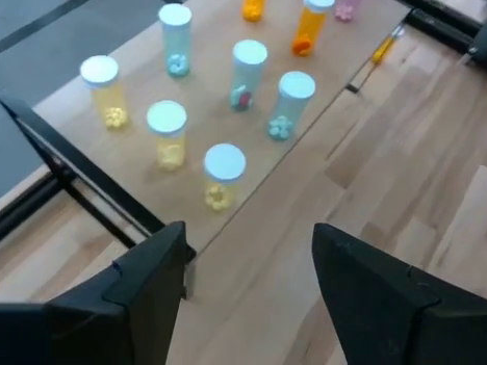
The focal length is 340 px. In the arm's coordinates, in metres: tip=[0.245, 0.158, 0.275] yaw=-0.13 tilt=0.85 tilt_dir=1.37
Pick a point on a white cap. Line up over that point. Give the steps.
White cap: at (224, 158)
Where the gripper would land: (214, 325)
Gap right in the image ≈ -0.004 m
Gap up in the image ≈ 0.081 m
Image right, in the arm's axes = (cos(yaw), sin(yaw)) = (cos(-0.13), sin(-0.13)) = (0.992, -0.130)
Image up, in the arm's axes = (-sin(yaw), cos(yaw)) = (0.130, 0.992)
Move = gap right × image right + gap up × image up = -0.004 × (0.992, -0.130) + 0.081 × (0.130, 0.992) = (0.007, 0.081) m
Target = tip + move = (0.245, 0.158) + (0.007, 0.081) = (0.252, 0.239) m
Distance to move = √(0.007² + 0.081²) = 0.081 m
Already lined up (within 0.02 m)? 0.081 ≥ 0.02, so no
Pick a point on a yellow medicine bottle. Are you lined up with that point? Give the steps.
Yellow medicine bottle: at (165, 114)
Where the gripper would land: (214, 325)
Gap right in the image ≈ -0.044 m
Gap up in the image ≈ 0.113 m
Image right, in the arm's axes = (cos(yaw), sin(yaw)) = (cos(-0.13), sin(-0.13)) = (0.992, -0.130)
Image up, in the arm's axes = (-sin(yaw), cos(yaw)) = (0.130, 0.992)
Move = gap right × image right + gap up × image up = -0.044 × (0.992, -0.130) + 0.113 × (0.130, 0.992) = (-0.029, 0.118) m
Target = tip + move = (0.245, 0.158) + (-0.029, 0.118) = (0.216, 0.276) m
Distance to move = √((-0.029)² + 0.118²) = 0.122 m
Lined up (within 0.02 m)? 0.122 ≥ 0.02, so no
